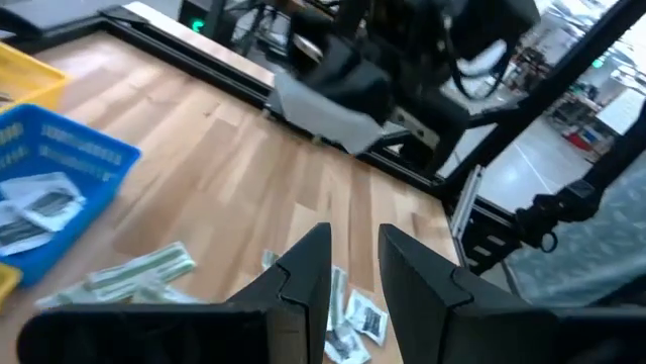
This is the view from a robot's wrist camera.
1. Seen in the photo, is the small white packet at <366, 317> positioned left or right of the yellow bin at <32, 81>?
right
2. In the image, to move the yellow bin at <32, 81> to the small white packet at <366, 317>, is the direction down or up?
down
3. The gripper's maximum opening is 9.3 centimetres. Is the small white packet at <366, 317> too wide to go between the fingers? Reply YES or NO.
NO
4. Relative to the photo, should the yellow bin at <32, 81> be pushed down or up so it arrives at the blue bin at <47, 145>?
down
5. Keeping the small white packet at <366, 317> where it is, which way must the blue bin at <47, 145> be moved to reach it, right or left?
right
